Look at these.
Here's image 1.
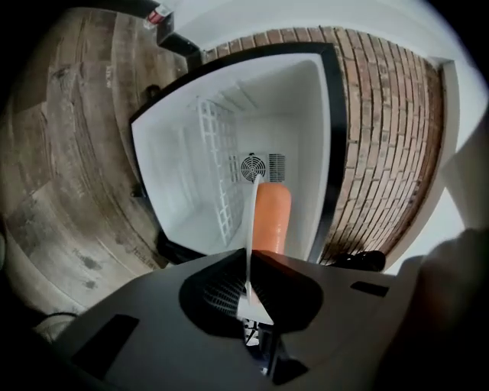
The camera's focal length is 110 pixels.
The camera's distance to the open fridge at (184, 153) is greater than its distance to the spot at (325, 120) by 27.8 cm.
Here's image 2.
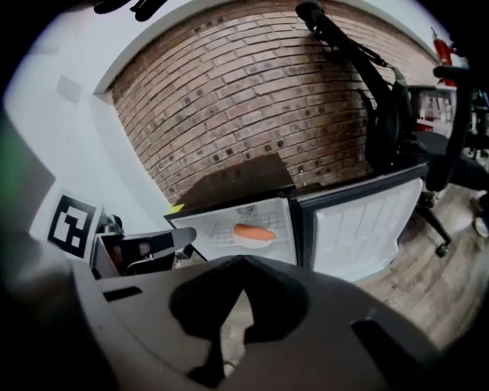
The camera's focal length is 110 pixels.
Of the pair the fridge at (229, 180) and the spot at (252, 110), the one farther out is the spot at (252, 110).
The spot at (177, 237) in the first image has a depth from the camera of 33.4 cm.
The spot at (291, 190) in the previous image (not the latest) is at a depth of 35.8 cm.
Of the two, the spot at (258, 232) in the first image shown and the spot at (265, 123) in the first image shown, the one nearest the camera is the spot at (258, 232) in the first image shown.
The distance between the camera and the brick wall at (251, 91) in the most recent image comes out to 45.0 cm.
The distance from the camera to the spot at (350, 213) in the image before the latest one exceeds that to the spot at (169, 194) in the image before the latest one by 18.7 cm.
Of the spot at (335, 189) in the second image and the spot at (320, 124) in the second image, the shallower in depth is the spot at (335, 189) in the second image.
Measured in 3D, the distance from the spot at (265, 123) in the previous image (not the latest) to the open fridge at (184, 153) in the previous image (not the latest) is 29.8 cm.
